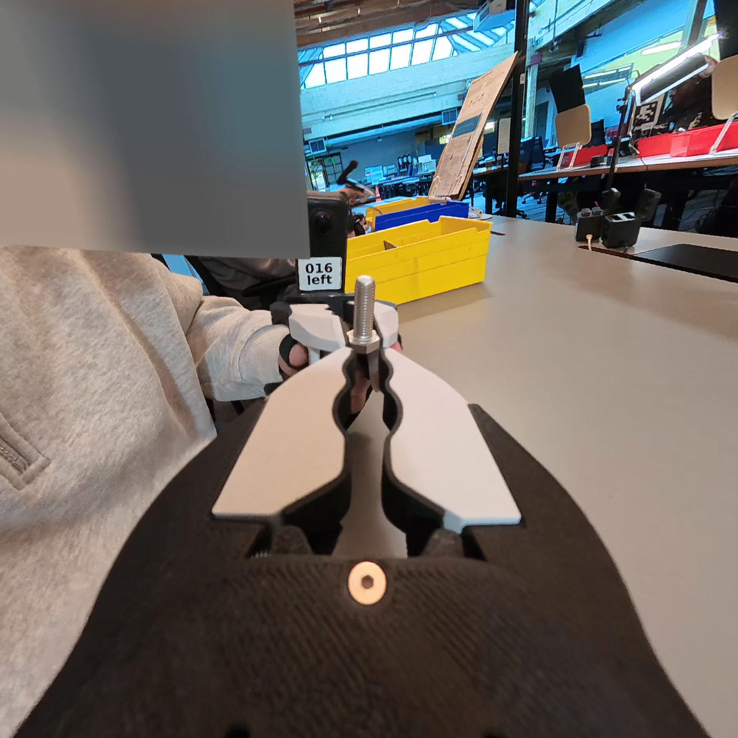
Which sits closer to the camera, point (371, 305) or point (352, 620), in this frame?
Point (352, 620).
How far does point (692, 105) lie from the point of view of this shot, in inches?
81.3 inches.
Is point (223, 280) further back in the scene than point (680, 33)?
No.
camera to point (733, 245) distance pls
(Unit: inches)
20.3 inches.
